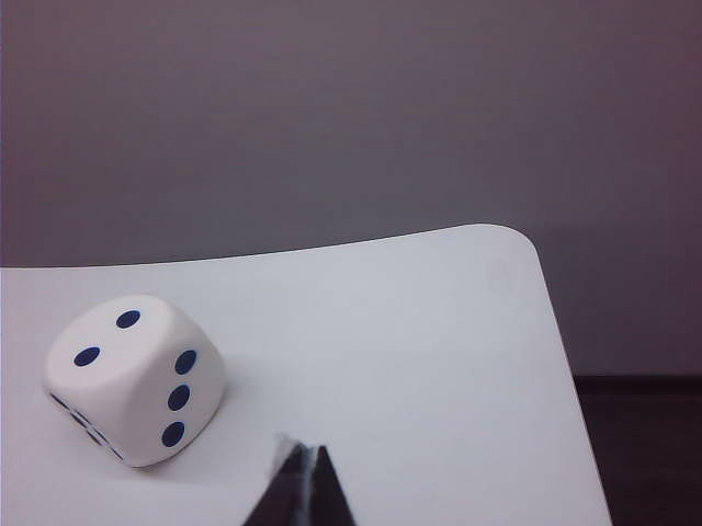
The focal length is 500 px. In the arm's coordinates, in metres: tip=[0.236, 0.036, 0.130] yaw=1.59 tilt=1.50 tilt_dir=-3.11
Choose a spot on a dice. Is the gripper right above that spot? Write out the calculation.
Dice: at (134, 377)
Going straight down, the gripper lands: below the image
Offset right in the image ~ -0.143 m
Offset up in the image ~ 0.138 m
Image right, in the arm's axes = (cos(yaw), sin(yaw)) = (cos(1.59), sin(1.59)) = (-0.019, 1.000)
Image up, in the arm's axes = (-sin(yaw), cos(yaw)) = (-1.000, -0.019)
Move = offset right * image right + offset up * image up = -0.143 * (-0.019, 1.000) + 0.138 * (-1.000, -0.019) = (-0.135, -0.146) m
Goal = tip + move = (0.236, 0.036) + (-0.135, -0.146) = (0.101, -0.110) m
Length of the move = sqrt((-0.135)**2 + (-0.146)**2) = 0.199 m
Lined up (within 0.02 m)? 0.199 >= 0.02, so no
